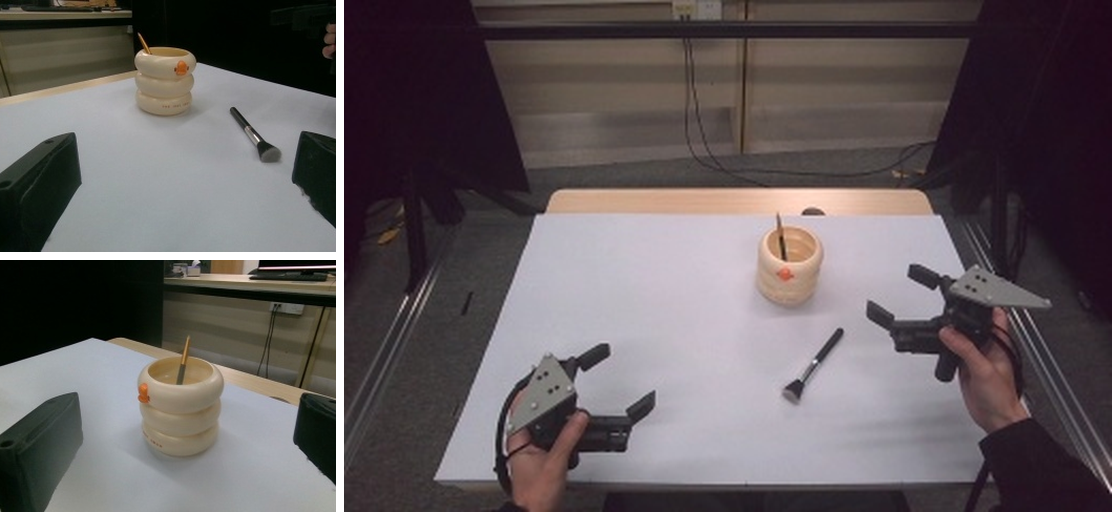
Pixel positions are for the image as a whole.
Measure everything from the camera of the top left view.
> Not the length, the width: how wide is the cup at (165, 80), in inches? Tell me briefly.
The cup at (165, 80) measures 3.8 inches across.
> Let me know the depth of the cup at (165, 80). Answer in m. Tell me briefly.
Measured from the camera, the cup at (165, 80) is 0.357 meters away.
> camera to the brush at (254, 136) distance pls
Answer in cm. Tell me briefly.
Looking through the camera, the brush at (254, 136) is about 32.5 centimeters away.
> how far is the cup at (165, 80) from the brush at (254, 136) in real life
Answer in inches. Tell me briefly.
A string stretched from the brush at (254, 136) to the cup at (165, 80) would measure 6.2 inches.
